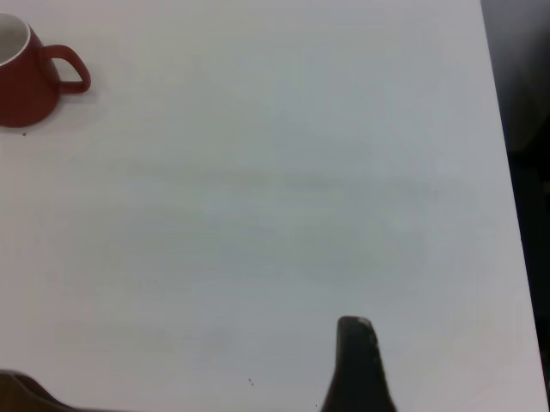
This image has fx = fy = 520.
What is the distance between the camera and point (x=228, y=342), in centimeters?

Close to 46.5 centimetres.

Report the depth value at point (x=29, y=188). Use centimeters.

I'd estimate 53.4 centimetres.

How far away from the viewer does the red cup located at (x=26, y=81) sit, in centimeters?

It's 51.7 centimetres away.

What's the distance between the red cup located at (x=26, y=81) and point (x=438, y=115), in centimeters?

Estimated: 43.2 centimetres.

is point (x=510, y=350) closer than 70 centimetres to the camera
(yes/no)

yes

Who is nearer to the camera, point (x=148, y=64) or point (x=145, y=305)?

It looks like point (x=145, y=305) is nearer.

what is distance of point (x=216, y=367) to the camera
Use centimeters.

Looks like 45.5 centimetres.

